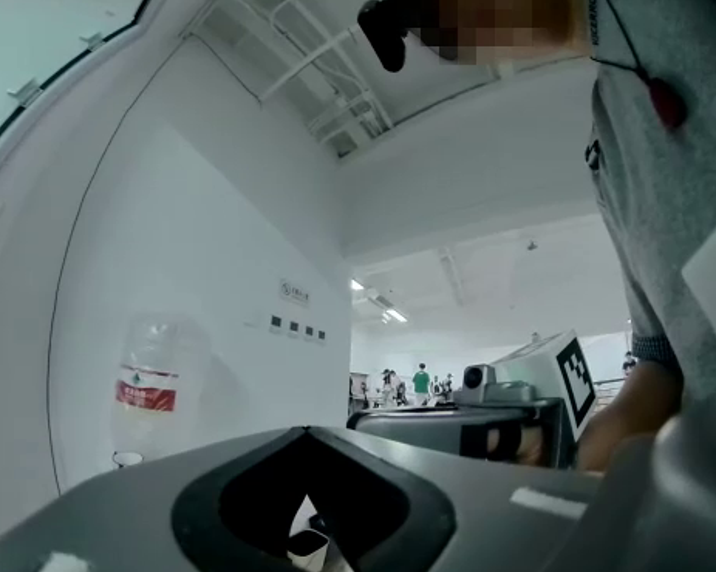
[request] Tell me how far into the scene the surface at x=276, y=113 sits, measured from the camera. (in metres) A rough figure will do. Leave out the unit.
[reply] 1.6
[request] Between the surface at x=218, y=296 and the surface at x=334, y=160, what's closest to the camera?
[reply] surface at x=218, y=296
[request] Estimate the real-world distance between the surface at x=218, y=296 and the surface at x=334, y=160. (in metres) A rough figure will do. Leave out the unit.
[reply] 2.1
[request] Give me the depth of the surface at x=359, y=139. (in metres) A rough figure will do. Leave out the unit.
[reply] 2.4
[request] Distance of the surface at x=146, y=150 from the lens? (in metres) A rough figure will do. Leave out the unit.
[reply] 0.7
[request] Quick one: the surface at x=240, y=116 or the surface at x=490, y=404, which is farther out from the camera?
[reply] surface at x=240, y=116
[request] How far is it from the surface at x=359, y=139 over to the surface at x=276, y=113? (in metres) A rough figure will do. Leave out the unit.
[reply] 1.0
